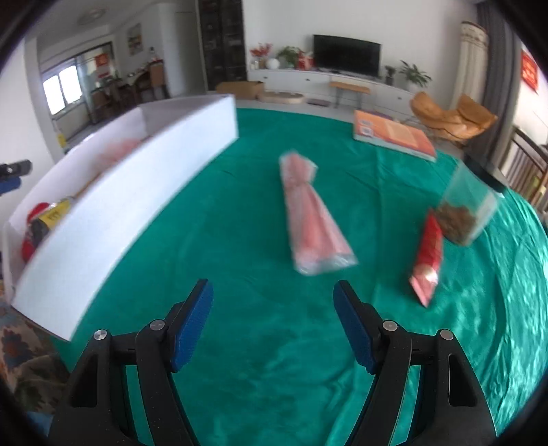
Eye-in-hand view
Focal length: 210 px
The actual distance between the surface at 243,385 and the surface at 325,145 is close to 39.7 cm.
The actual distance between the surface at 331,237 and the surface at 232,186 is close to 16.7 cm.
The actual distance between the surface at 153,72 and the surface at 247,67 is close to 191.3 cm.
In the comparison between the surface at 208,84 and the surface at 331,237, the closer to the camera is the surface at 331,237.
Along the camera's viewing axis, the surface at 325,145 is 38.1 cm out.
The surface at 247,67 is at a depth of 235.7 cm.
